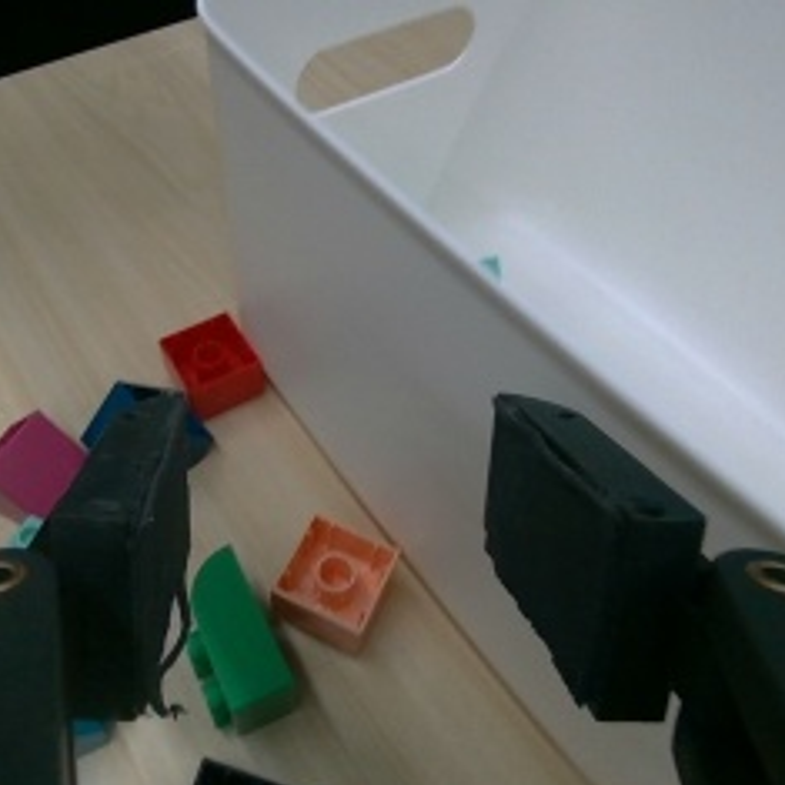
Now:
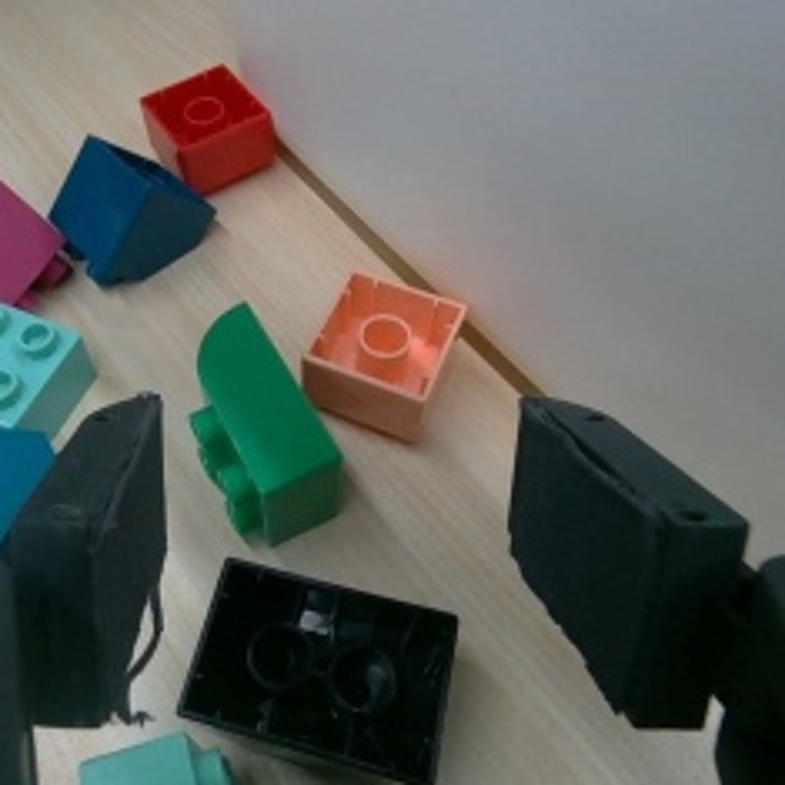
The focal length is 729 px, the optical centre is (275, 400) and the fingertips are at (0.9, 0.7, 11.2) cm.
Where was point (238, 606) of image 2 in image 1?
out of view
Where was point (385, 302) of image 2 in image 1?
[337, 543]
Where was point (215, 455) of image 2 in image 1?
[200, 668]
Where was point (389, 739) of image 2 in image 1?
out of view
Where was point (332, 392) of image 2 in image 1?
[293, 614]
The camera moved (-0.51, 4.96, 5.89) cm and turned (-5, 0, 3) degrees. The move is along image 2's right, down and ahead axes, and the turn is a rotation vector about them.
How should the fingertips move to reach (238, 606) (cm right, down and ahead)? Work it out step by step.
Match in image 1: out of view, so can't triangulate
Depth by eye ≈ 14.5 cm
Right of the camera = (x - centre x) × depth / focal length = (238 - 275) × 14.5 / 729 = -0.7 cm
Down from the camera = (y - centre y) × depth / focal length = (606 - 400) × 14.5 / 729 = 4.1 cm
Offset = (right, down, depth) - fingertips = (-0.7, 4.1, 14.5) - (0.9, 0.7, 11.2) = (-1.6, 3.4, 3.3) cm
Would the fingertips close on that exact spot? no
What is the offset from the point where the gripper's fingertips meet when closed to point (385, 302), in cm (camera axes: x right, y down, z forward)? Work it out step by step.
Match in image 1: (337, 543)
Lens distortion: small
With the camera's turn undone = (337, 543) rotated by (5, 0, -3) degrees = (342, 475)
Shift in y = 475 - 302 = 173 px
Pixels from centre = 475 - 400 = 75 px
Depth = (focal length × move down - pixels from centre × move ahead) / shift = (729 × 4.96 - 75 × 5.89) / 173 = (3615.84 - 441.75) / 173 = 3174.09 / 173 = 18.3 cm
Right of the camera = (x - centre x) × depth / focal length = (385 - 275) × 18.3 / 729 = 2.8 cm
Down from the camera = (y - centre y) × depth / focal length = (302 - 400) × 18.3 / 729 = -2.5 cm
Offset = (right, down, depth) - fingertips = (2.8, -2.5, 18.3) - (0.9, 0.7, 11.2) = (1.9, -3.2, 7.1) cm
Would the fingertips close on that exact spot? no
